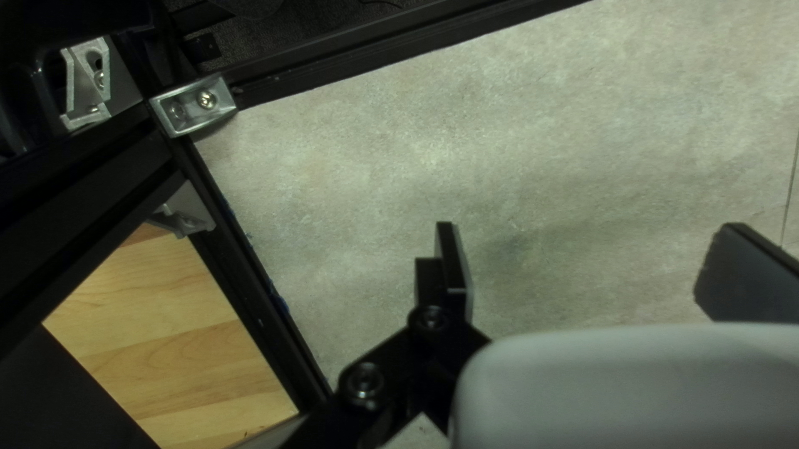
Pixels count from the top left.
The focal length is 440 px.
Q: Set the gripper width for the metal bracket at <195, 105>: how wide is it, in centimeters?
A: Approximately 2.0 centimeters
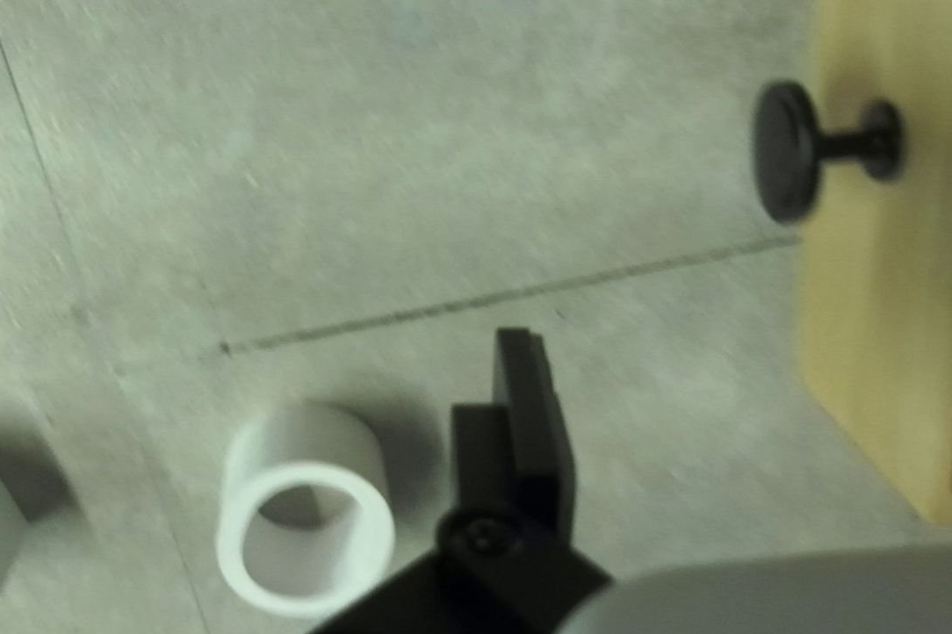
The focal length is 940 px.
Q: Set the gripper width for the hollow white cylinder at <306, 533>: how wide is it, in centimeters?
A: Approximately 5.8 centimeters
